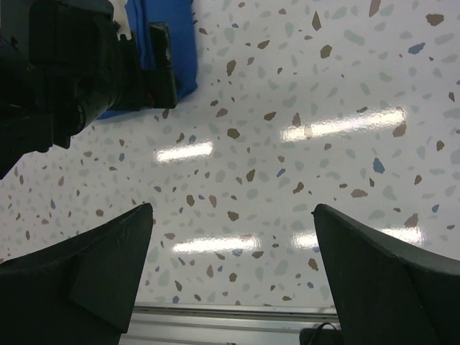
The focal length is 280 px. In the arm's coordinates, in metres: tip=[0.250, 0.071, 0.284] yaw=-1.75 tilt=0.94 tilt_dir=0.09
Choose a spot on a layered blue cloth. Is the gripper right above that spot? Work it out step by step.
Layered blue cloth: at (175, 12)
Going straight down, the gripper lands at: (300, 193)
Offset right in the picture ≈ -0.183 m
Offset up in the picture ≈ 0.277 m
Picture right, in the arm's axes = (cos(yaw), sin(yaw)) = (cos(-1.75), sin(-1.75)) = (-0.178, -0.984)
Picture up, in the arm's axes = (-sin(yaw), cos(yaw)) = (0.984, -0.178)
Move = offset right × picture right + offset up × picture up = -0.183 × (-0.178, -0.984) + 0.277 × (0.984, -0.178) = (0.305, 0.131) m
Target = tip + move = (0.250, 0.071) + (0.305, 0.131) = (0.555, 0.202) m
Length of the move = √(0.305² + 0.131²) = 0.332 m
Lined up (within 0.02 m)? 0.332 ≥ 0.02, so no
